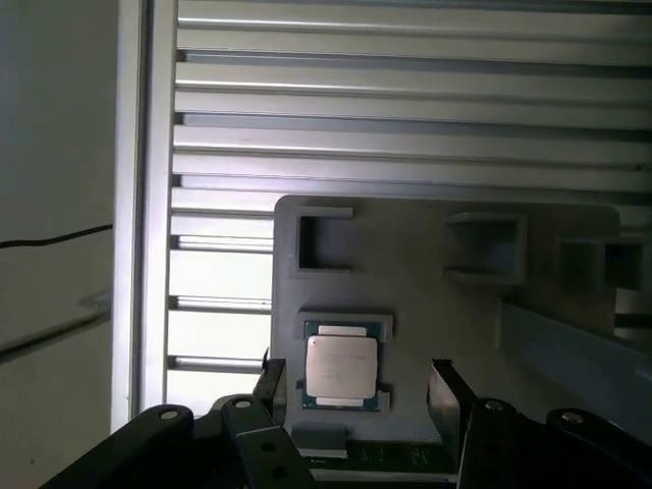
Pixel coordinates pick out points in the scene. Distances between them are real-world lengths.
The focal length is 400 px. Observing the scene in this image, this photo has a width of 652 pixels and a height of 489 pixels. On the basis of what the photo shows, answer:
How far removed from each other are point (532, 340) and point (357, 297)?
0.329 feet

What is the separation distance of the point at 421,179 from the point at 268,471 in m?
0.213

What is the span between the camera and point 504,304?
0.810ft

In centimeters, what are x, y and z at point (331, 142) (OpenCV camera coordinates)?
(0.3, -6.8, 25.7)

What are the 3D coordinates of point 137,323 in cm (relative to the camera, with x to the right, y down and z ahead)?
(-12.4, 4.8, 26.2)

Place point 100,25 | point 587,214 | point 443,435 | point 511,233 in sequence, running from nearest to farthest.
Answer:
point 443,435, point 511,233, point 587,214, point 100,25

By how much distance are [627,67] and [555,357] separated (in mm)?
196

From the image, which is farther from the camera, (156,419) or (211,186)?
(211,186)

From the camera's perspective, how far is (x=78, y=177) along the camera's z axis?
1.090m

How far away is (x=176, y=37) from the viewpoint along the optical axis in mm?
256

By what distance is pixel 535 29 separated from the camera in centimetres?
25.2

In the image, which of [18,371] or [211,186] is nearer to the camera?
[211,186]

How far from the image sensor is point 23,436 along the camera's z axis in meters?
1.121

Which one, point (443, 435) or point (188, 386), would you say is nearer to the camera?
point (443, 435)

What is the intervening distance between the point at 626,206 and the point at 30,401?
1410 millimetres

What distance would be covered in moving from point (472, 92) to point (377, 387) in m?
0.195

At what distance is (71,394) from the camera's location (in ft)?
3.642

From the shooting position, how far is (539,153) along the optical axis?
255 millimetres

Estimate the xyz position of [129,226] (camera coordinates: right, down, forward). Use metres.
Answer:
(-0.127, -0.015, 0.258)

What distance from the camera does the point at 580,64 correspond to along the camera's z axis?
25.3cm

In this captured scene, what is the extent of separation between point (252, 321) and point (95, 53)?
115.4cm

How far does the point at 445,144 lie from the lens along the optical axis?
25.6 centimetres

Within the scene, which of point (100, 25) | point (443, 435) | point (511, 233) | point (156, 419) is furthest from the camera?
point (100, 25)
